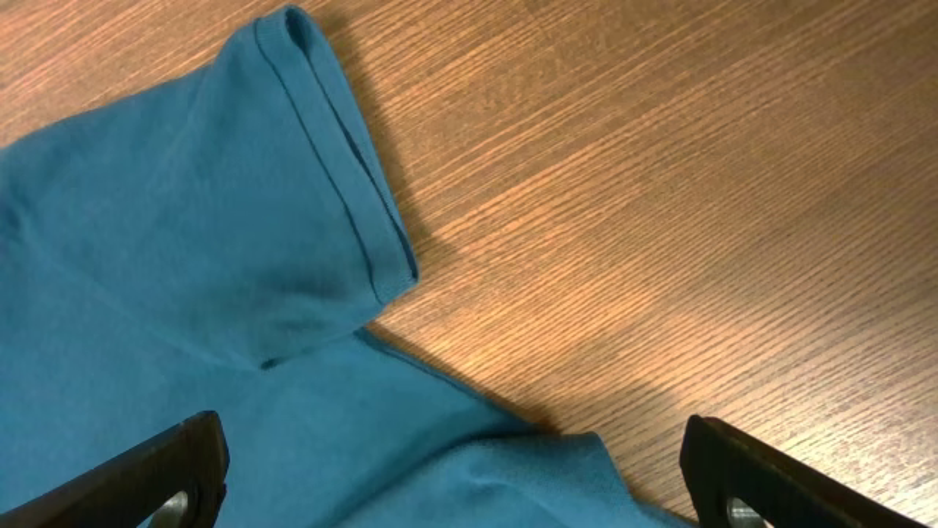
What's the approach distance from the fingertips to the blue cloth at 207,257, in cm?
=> Approx. 15.9 centimeters.
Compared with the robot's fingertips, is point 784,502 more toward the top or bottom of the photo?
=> Bottom.
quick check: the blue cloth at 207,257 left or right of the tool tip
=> Left.
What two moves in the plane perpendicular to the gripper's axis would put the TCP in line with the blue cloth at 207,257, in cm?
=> Left: 13.9 centimeters, then down: 3.1 centimeters.
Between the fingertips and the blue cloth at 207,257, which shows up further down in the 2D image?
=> The fingertips.
